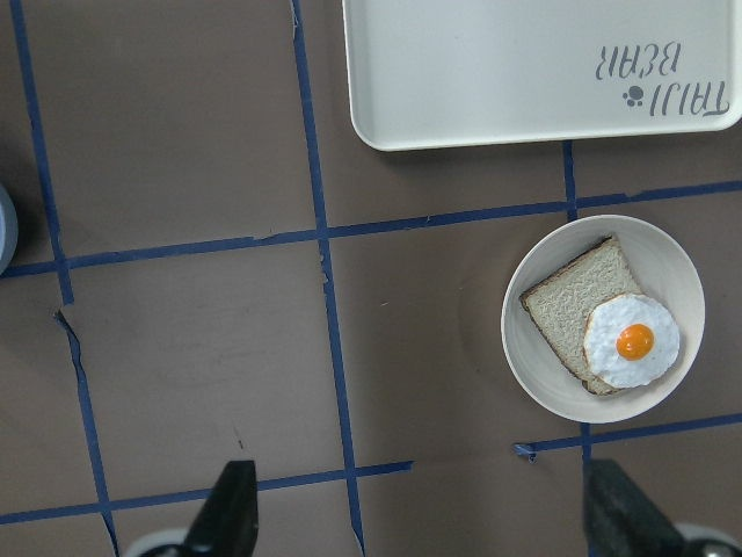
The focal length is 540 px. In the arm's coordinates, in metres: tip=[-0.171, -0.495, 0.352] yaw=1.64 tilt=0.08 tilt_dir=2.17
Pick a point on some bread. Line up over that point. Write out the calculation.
Bread: pixel (560, 304)
Where the gripper would land: (363, 314)
Error right in the image ≈ 0.186 m
Error up in the image ≈ 0.007 m
Image right, in the arm's axes = (cos(yaw), sin(yaw)) = (cos(1.64), sin(1.64)) = (-0.069, 0.998)
Image up, in the arm's axes = (-sin(yaw), cos(yaw)) = (-0.998, -0.069)
Move = error right * image right + error up * image up = 0.186 * (-0.069, 0.998) + 0.007 * (-0.998, -0.069) = (-0.020, 0.185) m
Goal = tip + move = (-0.171, -0.495) + (-0.020, 0.185) = (-0.191, -0.310) m
Distance to move = sqrt((-0.020)^2 + 0.185^2) = 0.186 m
Lined up already (within 0.02 m)? 0.186 >= 0.02, so no
